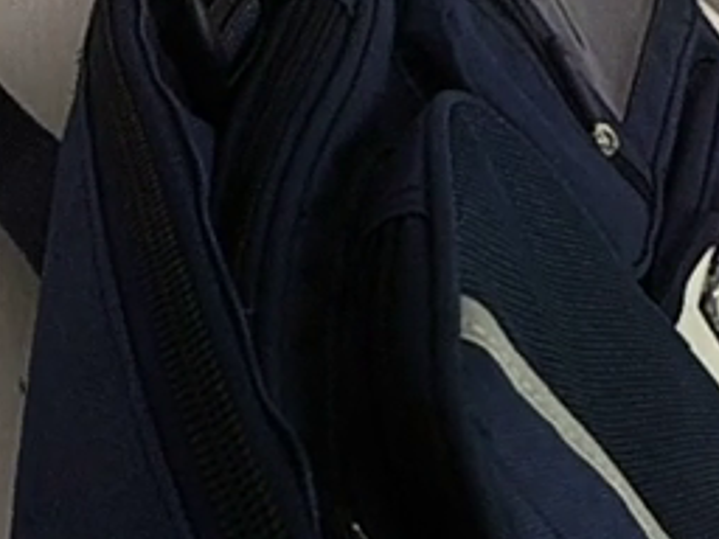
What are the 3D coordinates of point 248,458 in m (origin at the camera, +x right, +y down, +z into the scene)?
(-0.014, 0.023, 0.114)

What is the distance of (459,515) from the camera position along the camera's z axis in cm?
13.7

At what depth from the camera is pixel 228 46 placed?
19.4cm

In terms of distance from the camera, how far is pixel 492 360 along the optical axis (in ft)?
0.507

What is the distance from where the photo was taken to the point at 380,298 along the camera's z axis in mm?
159

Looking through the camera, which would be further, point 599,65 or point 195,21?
point 599,65

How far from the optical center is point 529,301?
176mm

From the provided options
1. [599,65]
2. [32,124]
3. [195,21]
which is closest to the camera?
[195,21]

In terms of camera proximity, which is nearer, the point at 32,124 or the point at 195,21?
the point at 195,21

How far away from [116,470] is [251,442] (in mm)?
19

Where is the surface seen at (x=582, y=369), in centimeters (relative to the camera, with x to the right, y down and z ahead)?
(4.3, 1.9, 17.9)

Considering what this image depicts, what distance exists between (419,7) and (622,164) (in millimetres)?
97

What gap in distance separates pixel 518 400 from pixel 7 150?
13.8 cm

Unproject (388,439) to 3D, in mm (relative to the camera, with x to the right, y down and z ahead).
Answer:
(5, 26, 146)

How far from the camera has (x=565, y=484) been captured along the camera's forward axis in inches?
6.00

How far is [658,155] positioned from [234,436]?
9.43 inches

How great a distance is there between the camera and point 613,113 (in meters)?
0.307

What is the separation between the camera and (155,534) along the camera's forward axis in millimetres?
113

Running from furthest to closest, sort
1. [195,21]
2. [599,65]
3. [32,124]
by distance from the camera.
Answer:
[599,65] → [32,124] → [195,21]

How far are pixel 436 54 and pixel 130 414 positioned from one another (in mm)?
145

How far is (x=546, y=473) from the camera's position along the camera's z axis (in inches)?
5.89
